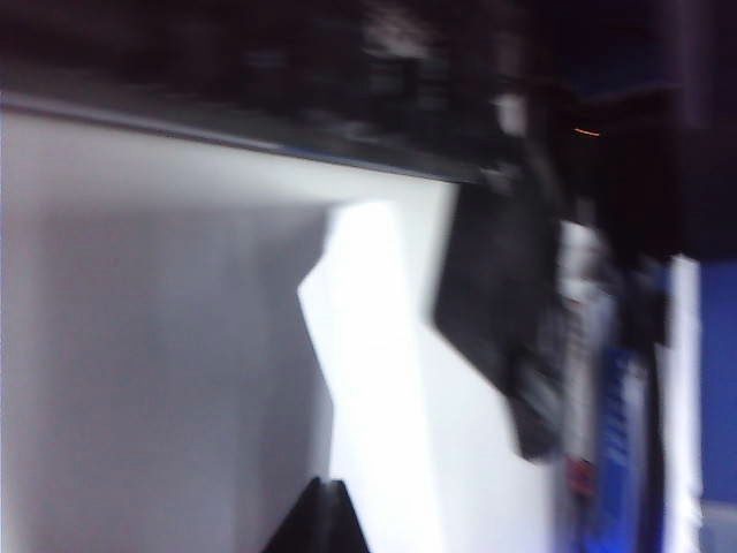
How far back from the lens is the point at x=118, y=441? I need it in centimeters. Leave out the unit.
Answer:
15.1
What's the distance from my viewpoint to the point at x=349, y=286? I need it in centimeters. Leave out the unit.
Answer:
25.3
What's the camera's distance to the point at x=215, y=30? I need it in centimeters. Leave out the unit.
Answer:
13.6
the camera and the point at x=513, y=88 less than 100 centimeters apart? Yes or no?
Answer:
yes
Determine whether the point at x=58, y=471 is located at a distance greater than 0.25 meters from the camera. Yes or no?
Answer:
no
